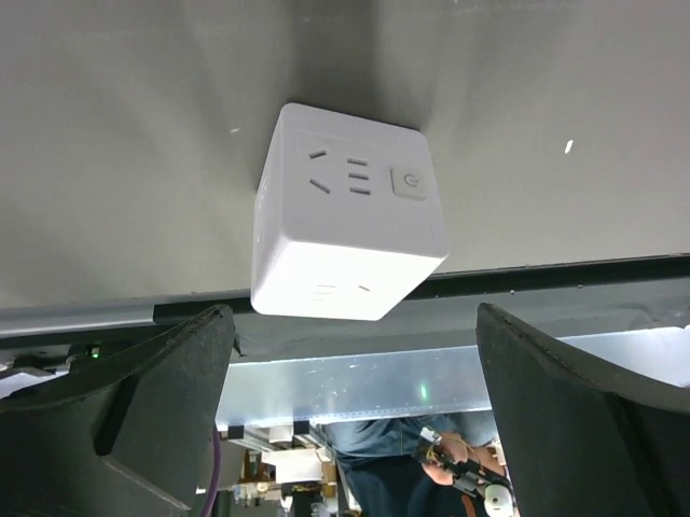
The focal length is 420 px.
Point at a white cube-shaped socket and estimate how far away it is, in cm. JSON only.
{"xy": [345, 231], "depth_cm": 13.2}
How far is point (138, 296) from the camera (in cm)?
29.2
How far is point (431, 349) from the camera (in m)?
0.423
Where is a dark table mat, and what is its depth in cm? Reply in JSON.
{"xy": [129, 129], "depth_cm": 15.9}
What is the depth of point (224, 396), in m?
0.525
